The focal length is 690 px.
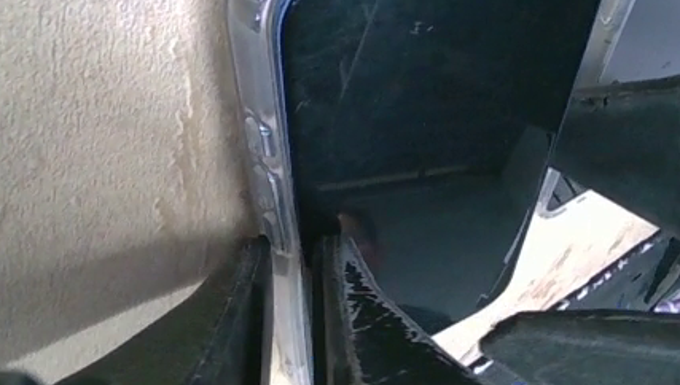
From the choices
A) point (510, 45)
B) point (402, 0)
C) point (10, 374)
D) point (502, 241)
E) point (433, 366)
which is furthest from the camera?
point (502, 241)

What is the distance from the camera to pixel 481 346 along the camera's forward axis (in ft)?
0.46

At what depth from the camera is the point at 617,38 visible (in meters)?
0.18

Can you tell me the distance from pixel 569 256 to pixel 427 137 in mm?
215

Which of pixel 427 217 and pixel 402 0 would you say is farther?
pixel 427 217

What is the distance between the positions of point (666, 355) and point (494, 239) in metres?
0.07

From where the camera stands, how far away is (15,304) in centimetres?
11.7

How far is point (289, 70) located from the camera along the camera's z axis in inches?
4.29

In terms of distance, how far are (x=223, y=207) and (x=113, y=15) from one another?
52 millimetres

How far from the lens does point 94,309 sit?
131 millimetres

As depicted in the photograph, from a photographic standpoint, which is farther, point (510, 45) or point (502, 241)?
point (502, 241)

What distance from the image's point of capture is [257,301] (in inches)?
4.56

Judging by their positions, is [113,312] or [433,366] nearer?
[433,366]

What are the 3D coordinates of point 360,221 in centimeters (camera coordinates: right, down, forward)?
(0.4, 0.6, 14.9)

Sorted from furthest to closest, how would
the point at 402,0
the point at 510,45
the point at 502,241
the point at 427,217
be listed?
the point at 502,241, the point at 427,217, the point at 510,45, the point at 402,0

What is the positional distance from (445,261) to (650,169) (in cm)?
6.3

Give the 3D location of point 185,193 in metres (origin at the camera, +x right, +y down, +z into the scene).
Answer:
(-0.029, 0.000, 0.127)

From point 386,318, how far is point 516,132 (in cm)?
7.6

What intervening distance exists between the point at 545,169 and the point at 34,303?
123 mm

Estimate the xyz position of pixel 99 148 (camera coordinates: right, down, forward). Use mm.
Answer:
(-38, -7, 107)

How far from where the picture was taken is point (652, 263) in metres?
0.45

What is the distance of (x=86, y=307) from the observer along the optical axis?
12.9 centimetres

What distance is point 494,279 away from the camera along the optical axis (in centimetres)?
20.6
